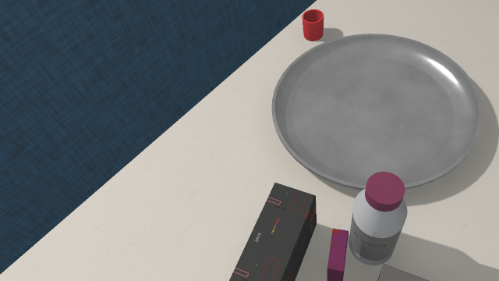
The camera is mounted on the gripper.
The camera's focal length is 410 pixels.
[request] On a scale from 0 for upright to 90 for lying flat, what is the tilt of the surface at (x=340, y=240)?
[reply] 90°
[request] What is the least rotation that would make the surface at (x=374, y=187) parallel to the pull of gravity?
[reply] 90°
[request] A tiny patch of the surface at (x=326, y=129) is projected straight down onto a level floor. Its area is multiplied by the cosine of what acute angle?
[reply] 0°
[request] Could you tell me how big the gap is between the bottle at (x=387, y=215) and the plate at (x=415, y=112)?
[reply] 3 cm
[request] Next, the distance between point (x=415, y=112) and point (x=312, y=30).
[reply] 20 cm
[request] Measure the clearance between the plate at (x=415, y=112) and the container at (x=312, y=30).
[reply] 3 cm
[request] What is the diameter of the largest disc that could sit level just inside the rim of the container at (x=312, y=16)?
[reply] 3 cm
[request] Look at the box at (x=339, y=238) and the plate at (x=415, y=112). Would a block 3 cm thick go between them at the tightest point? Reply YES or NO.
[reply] YES
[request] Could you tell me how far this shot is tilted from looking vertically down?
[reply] 37°
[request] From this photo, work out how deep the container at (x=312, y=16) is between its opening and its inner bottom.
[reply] 3 cm
